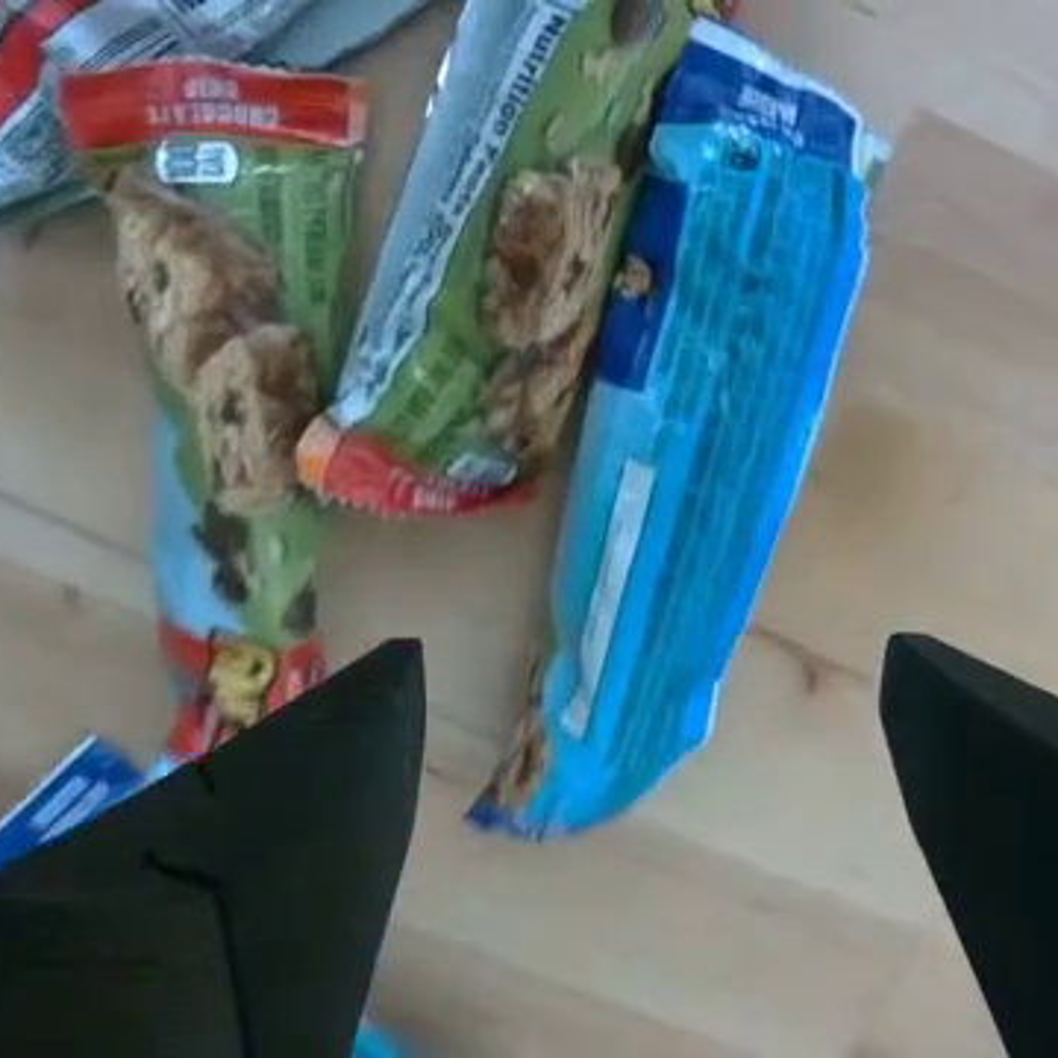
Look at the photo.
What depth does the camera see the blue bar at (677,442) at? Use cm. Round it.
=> 14 cm
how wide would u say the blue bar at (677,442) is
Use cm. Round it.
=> 3 cm
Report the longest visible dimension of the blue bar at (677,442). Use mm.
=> 121 mm
